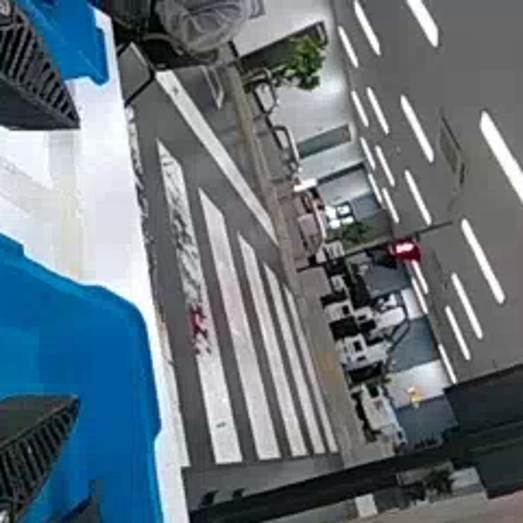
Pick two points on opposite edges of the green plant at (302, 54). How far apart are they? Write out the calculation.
Physical size ≈ 79.4 cm
Edge pixels: (295, 86), (307, 37)
Size in the image = √((307 - 295)² + (86 - 37)²) = 50 px
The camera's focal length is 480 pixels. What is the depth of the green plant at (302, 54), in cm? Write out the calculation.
Distance = focal length × physical size / size in the image = 480 × 79.4 / 50 = 762.2 cm
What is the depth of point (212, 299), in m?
3.377
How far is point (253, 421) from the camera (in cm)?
332.5
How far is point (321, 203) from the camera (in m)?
8.551
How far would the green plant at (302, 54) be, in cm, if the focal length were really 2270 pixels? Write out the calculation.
Distance = focal length × physical size / size in the image = 2270 × 79.4 / 50 = 3604.8 cm
